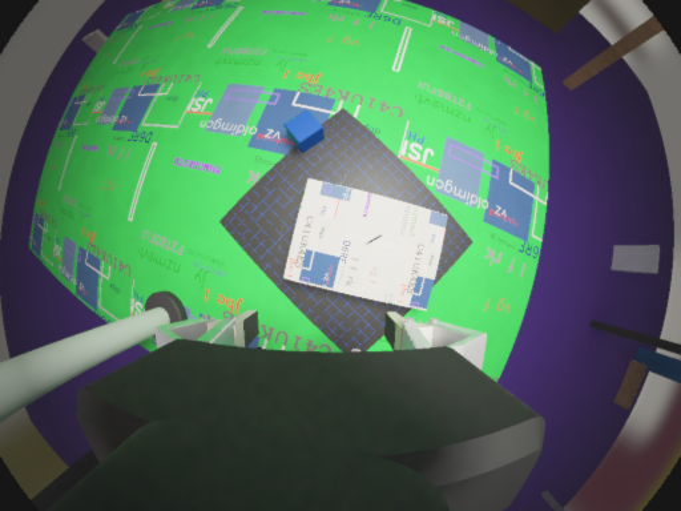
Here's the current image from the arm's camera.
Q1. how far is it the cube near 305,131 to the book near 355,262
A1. Taking depth into account, the cube near 305,131 and the book near 355,262 are 7.5 in apart.

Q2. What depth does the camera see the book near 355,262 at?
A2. Relative to the camera, the book near 355,262 sits at a depth of 12.4 in.

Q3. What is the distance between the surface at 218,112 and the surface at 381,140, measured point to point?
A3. The actual distance between the surface at 218,112 and the surface at 381,140 is close to 11.1 in.

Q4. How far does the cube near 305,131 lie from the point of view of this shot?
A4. The distance between the lens and the cube near 305,131 is 11.9 in.

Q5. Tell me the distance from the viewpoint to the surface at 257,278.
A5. Measured from the camera, the surface at 257,278 is 13.6 in away.

